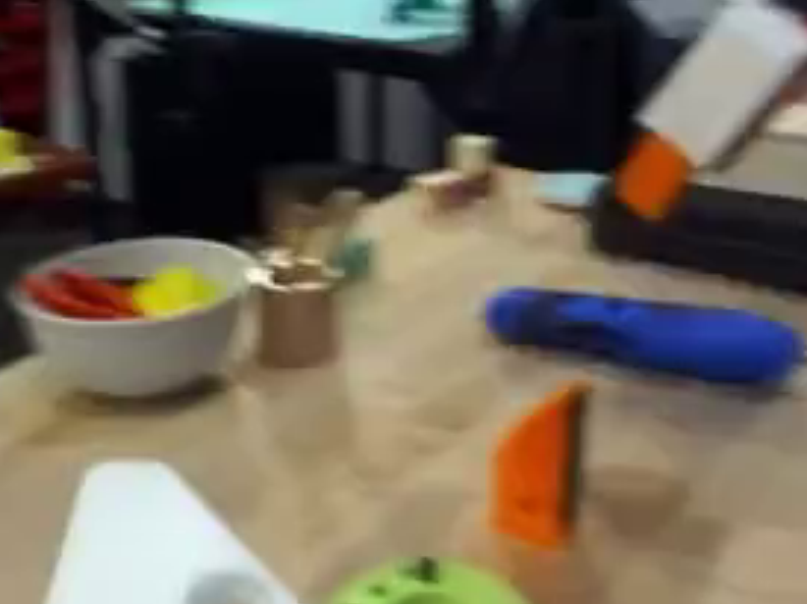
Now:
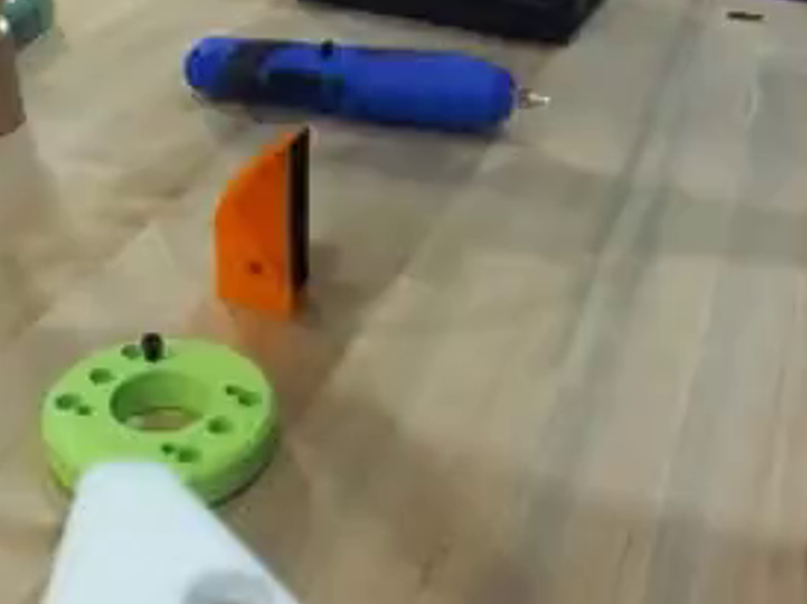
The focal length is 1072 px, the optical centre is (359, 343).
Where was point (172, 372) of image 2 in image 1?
[441, 595]
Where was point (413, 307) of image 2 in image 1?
[679, 556]
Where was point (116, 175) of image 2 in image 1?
[413, 406]
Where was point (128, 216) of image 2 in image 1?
[419, 444]
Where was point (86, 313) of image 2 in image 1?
[373, 532]
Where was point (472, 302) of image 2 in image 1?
[740, 556]
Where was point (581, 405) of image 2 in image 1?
out of view
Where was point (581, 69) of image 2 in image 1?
out of view
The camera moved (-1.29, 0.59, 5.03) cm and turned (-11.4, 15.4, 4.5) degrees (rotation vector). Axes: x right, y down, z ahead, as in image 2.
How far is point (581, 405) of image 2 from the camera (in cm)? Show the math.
Same point in image 1: out of view, so can't triangulate
Depth by eye ≈ 45.0 cm
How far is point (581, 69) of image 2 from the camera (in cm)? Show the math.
Same point in image 1: out of view, so can't triangulate
Depth by eye ≈ 74.9 cm
